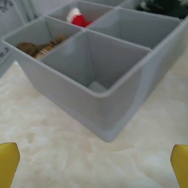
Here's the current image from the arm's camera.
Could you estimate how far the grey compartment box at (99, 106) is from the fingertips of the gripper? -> ~1.2 in.
